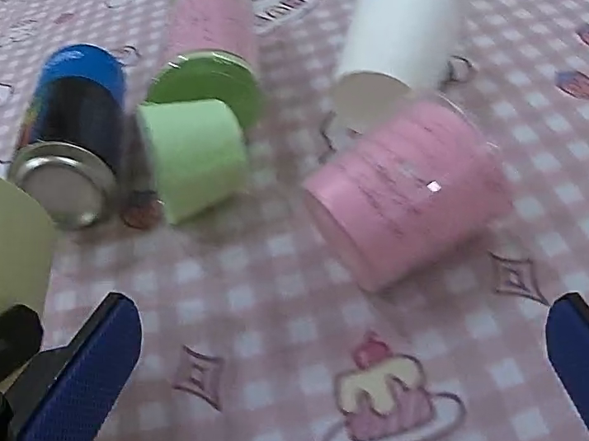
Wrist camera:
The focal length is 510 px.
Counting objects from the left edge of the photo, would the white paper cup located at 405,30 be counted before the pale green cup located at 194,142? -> no
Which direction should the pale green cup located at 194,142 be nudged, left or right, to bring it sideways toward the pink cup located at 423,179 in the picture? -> right
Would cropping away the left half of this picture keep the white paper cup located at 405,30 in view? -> yes
